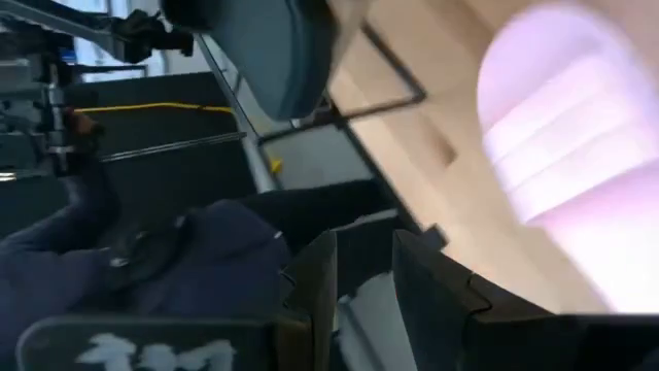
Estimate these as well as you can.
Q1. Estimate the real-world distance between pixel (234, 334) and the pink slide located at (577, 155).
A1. Looks like 22 cm.

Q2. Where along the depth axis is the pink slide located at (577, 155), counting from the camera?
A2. The camera is 19 cm from the pink slide located at (577, 155).

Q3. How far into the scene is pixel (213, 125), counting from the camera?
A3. The camera is 251 cm from pixel (213, 125).

